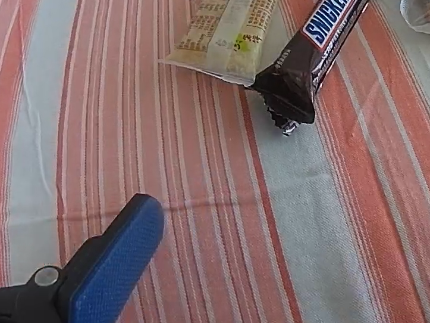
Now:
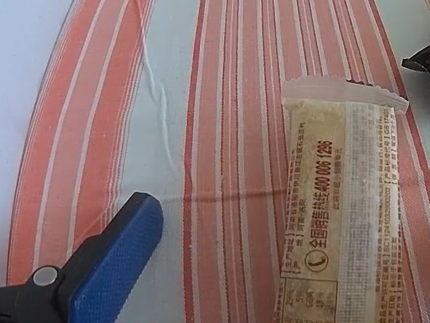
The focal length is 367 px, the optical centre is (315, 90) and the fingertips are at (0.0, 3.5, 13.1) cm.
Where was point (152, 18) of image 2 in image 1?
[31, 42]
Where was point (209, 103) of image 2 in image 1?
[75, 128]
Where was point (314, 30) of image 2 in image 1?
[169, 50]
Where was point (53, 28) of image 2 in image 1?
out of view
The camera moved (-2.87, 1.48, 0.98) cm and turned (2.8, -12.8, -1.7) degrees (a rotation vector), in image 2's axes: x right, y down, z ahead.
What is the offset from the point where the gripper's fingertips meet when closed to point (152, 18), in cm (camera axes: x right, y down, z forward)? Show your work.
Same point in image 1: (31, 42)
Lens distortion: too large to triangulate
Depth by eye ≈ 16.5 cm
Right of the camera ≈ -8.0 cm
Down from the camera ≈ -3.5 cm
Offset = (right, down, depth) − fingertips = (-8.0, -3.5, 16.5) − (0.0, 3.5, 13.1) = (-8.0, -7.0, 3.4) cm
Between the fingers? no
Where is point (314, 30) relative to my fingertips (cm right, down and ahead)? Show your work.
Same point in image 1: (169, 50)
Lens distortion: too large to triangulate
Depth by eye ≈ 15.8 cm
Right of the camera = (x − centre x) × depth ÷ focal length = (314 − 315) × 15.8 ÷ 367 = 0.0 cm
Down from the camera = (y − centre y) × depth ÷ focal length = (30 − 90) × 15.8 ÷ 367 = -2.6 cm
Offset = (right, down, depth) − fingertips = (0.0, -2.6, 15.8) − (0.0, 3.5, 13.1) = (0.0, -6.1, 2.7) cm
Between the fingers? no
